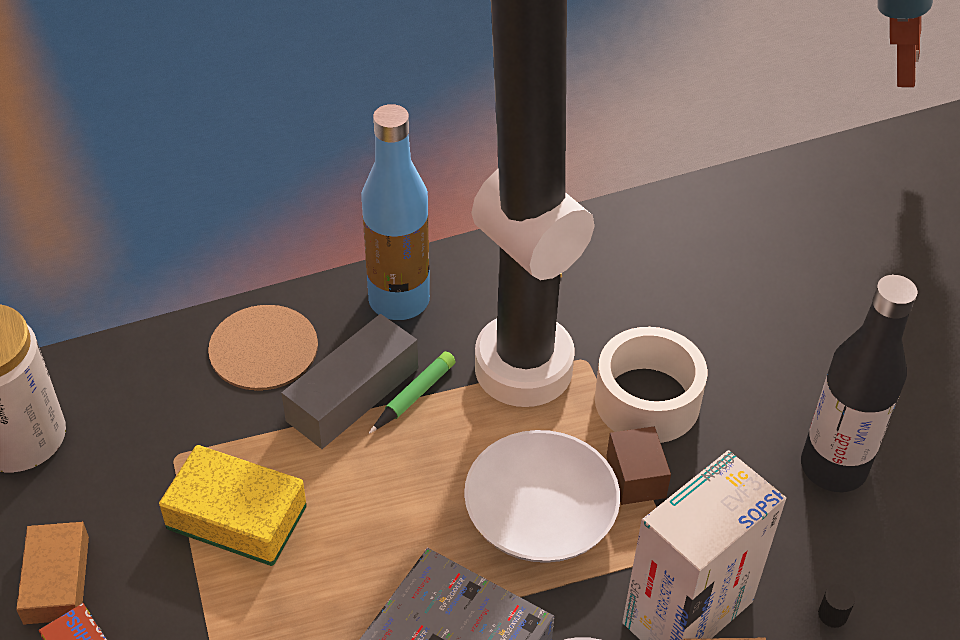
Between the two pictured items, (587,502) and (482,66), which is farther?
(482,66)

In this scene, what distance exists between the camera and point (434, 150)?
2776 mm

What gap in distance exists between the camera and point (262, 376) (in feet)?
4.204

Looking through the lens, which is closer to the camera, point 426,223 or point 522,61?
point 522,61

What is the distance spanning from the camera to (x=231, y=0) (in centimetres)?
309.4

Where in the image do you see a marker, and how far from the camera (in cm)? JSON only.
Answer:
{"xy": [415, 389], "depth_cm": 125.9}

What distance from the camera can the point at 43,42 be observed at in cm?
298.6

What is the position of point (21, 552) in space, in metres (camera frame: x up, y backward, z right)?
(-0.195, -1.159, -0.384)

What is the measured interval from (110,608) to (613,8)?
2259 mm

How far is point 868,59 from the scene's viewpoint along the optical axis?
2.987 meters

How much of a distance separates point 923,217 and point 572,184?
1.319 metres

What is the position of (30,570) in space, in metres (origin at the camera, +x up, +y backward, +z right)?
(-0.203, -1.119, -0.364)

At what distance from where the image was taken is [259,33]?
3.018 metres

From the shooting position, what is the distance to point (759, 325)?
52.62 inches

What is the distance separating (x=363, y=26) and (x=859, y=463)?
2.094 metres

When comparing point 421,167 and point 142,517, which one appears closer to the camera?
point 142,517

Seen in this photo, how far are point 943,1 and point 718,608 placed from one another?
2420 millimetres

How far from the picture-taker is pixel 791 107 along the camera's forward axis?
2.879 m

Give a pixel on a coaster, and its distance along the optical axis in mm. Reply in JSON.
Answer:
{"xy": [263, 347], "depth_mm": 1304}
